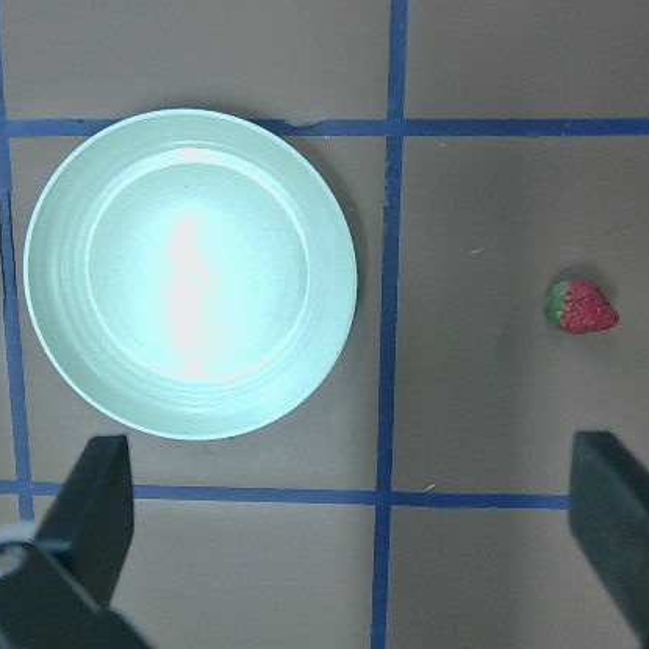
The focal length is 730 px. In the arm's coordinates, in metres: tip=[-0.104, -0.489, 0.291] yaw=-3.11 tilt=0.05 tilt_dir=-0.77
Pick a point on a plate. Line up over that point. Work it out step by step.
Plate: at (193, 266)
Going straight down, the gripper lands at: (344, 258)
Offset right in the image ≈ -0.091 m
Offset up in the image ≈ -0.006 m
Image right, in the arm's axes = (cos(yaw), sin(yaw)) = (cos(-3.11), sin(-3.11)) = (-1.000, -0.032)
Image up, in the arm's axes = (-sin(yaw), cos(yaw)) = (0.032, -1.000)
Move = offset right · image right + offset up · image up = -0.091 · (-1.000, -0.032) + (-0.006) · (0.032, -1.000) = (0.091, 0.009) m
Target = tip + move = (-0.104, -0.489) + (0.091, 0.009) = (-0.013, -0.480) m
Length of the move = √(0.091² + 0.009²) = 0.091 m
Lined up before moving (within 0.02 m)? 0.091 ≥ 0.02, so no
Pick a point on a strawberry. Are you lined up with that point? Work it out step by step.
Strawberry: at (577, 308)
Going straight down, the gripper lands at: (344, 258)
Offset right in the image ≈ 0.132 m
Offset up in the image ≈ -0.028 m
Image right, in the arm's axes = (cos(yaw), sin(yaw)) = (cos(-3.11), sin(-3.11)) = (-1.000, -0.032)
Image up, in the arm's axes = (-sin(yaw), cos(yaw)) = (0.032, -1.000)
Move = offset right · image right + offset up · image up = 0.132 · (-1.000, -0.032) + (-0.028) · (0.032, -1.000) = (-0.133, 0.024) m
Target = tip + move = (-0.104, -0.489) + (-0.133, 0.024) = (-0.237, -0.465) m
Length of the move = √((-0.133)² + 0.024²) = 0.135 m
Lined up (within 0.02 m)? 0.135 ≥ 0.02, so no
